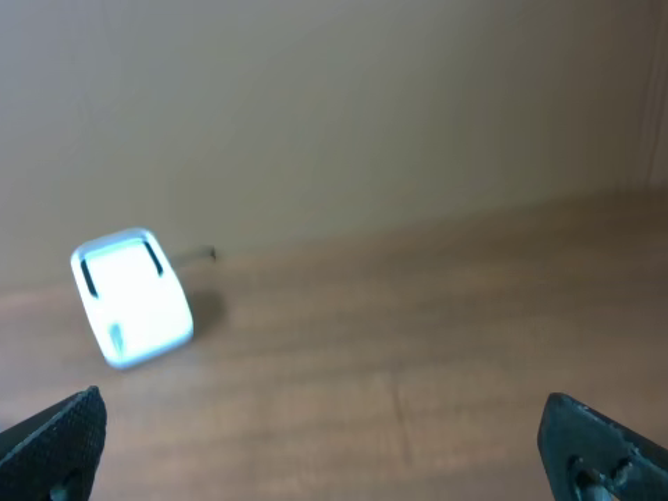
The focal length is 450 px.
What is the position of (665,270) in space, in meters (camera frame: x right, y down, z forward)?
(0.332, 0.020, 0.456)

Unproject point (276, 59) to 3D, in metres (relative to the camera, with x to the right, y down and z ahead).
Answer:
(-0.069, -0.227, 0.532)

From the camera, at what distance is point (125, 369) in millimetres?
428

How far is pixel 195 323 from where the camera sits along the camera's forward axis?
18.99 inches

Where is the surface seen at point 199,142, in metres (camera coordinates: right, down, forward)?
(-0.168, -0.135, 0.559)

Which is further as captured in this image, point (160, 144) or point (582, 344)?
point (160, 144)

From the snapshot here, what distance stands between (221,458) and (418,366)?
0.170 meters

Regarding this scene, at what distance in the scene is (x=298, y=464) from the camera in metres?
0.308

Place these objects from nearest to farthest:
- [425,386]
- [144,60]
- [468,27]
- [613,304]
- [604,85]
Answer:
[425,386] < [613,304] < [144,60] < [468,27] < [604,85]

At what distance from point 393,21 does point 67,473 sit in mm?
562

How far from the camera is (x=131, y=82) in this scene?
52.1 centimetres

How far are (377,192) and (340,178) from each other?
56mm

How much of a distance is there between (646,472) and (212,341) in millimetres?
422

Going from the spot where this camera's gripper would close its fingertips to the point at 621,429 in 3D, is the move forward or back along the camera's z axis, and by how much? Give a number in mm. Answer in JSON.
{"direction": "back", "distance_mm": 19}

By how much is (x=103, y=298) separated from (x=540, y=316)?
1.345 feet

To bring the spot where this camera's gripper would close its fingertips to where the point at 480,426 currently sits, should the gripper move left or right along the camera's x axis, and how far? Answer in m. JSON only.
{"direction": "right", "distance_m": 0.105}

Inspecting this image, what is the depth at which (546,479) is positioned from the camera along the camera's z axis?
0.276 metres

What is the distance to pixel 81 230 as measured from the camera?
592mm

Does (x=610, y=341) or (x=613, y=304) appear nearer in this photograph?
(x=610, y=341)

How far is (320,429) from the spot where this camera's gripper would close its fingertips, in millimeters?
258

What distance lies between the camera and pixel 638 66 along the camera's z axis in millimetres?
592

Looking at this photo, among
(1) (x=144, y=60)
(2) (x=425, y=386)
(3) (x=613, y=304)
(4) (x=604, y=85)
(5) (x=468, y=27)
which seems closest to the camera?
(2) (x=425, y=386)

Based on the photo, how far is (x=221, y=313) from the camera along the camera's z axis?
0.496 meters

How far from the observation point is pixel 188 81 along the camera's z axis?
52.8cm

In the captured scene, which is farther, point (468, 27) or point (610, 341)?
point (468, 27)

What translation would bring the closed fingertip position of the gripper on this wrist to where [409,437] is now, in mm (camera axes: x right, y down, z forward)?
(55, 96, 220)

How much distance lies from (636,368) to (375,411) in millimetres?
201
